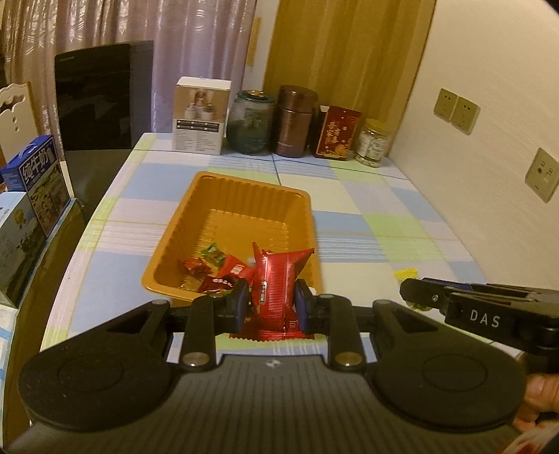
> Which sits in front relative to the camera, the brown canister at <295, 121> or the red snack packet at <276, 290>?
The red snack packet.
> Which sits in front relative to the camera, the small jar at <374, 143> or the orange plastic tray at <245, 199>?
The orange plastic tray.
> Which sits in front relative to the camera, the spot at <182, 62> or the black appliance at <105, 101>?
The black appliance at <105, 101>.
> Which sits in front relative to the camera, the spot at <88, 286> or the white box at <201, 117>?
The spot at <88, 286>.
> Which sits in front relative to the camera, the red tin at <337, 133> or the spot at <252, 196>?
The spot at <252, 196>.
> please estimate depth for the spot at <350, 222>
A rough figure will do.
Approximately 54 cm.
